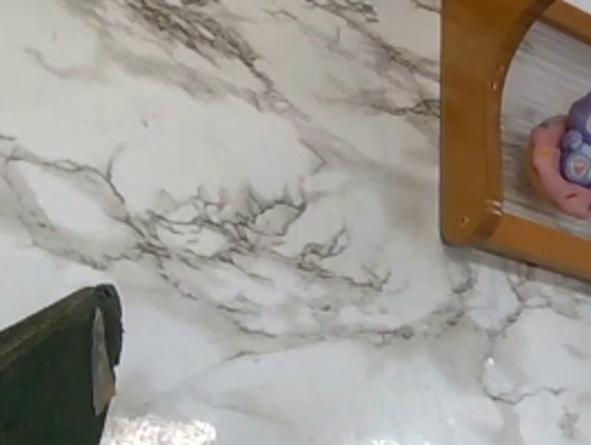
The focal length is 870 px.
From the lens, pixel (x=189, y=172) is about 40.6 centimeters away.
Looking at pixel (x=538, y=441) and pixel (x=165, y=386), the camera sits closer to pixel (x=165, y=386).
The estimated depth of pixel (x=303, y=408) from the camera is 39.2 centimeters.
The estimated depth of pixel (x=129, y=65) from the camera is 40.9 centimeters.
